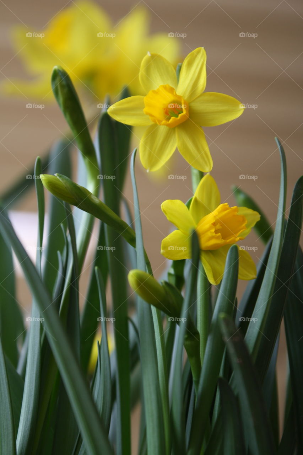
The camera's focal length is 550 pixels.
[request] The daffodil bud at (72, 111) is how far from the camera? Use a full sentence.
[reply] Looking through the camera, the daffodil bud at (72, 111) is about 10.5 inches away.
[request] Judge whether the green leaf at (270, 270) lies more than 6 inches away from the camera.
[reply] yes
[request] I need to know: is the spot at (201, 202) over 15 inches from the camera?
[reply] no
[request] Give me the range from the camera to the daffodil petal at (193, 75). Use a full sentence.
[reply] The daffodil petal at (193, 75) lies at roughly 9.8 inches from the camera.
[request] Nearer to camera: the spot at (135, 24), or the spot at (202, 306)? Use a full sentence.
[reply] Comparing the spot at (135, 24) with the spot at (202, 306), the nearer to the camera is the spot at (202, 306).
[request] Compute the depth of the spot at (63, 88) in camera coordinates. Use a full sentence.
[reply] The spot at (63, 88) has a depth from the camera of 10.4 inches.
